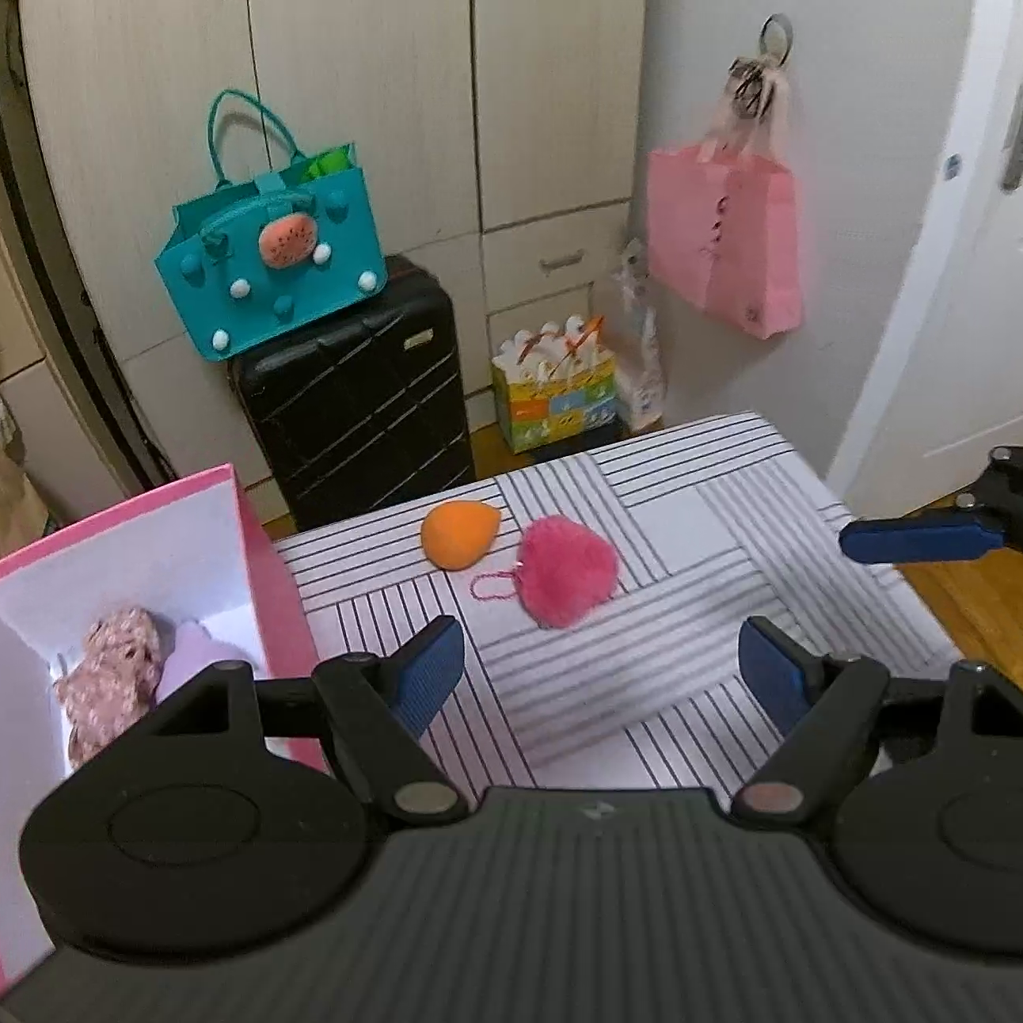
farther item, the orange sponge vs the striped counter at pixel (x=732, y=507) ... The striped counter
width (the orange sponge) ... 0.046 meters
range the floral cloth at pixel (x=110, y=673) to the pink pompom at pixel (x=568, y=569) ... 0.261 meters
